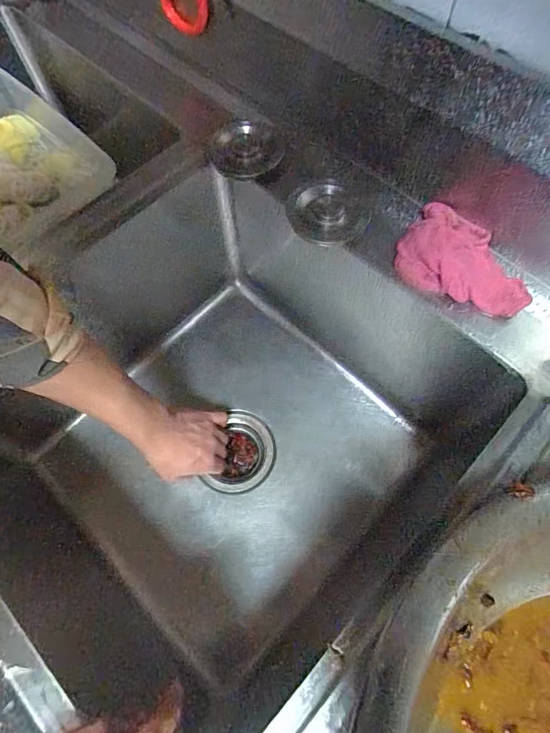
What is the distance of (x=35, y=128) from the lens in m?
0.66

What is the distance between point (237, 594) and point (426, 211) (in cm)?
47.6

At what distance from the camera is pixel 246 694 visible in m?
0.44

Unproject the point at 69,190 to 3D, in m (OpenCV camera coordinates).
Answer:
(-0.295, -0.253, 0.602)

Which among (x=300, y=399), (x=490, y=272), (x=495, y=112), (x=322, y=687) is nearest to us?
(x=322, y=687)

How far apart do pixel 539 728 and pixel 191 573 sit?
0.36 meters

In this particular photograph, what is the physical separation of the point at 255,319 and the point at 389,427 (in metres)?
0.26

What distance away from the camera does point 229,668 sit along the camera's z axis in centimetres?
45.6

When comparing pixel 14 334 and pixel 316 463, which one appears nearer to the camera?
pixel 14 334

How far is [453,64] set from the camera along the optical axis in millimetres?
334

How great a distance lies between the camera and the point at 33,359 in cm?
31.9

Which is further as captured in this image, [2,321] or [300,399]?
[300,399]

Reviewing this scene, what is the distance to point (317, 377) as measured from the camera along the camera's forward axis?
61.5 centimetres

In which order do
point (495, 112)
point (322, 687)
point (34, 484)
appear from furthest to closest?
1. point (34, 484)
2. point (495, 112)
3. point (322, 687)

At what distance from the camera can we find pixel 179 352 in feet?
2.07

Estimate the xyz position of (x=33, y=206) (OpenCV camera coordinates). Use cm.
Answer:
(-34.8, -23.0, 60.4)

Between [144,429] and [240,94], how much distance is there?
0.41 meters

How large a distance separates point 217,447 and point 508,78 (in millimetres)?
459

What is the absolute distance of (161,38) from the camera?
51.7 cm

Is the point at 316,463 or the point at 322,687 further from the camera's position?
the point at 316,463

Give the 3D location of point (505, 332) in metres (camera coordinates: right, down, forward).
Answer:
(0.210, -0.031, 0.381)

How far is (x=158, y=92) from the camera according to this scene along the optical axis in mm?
563

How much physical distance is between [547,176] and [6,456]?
0.62m
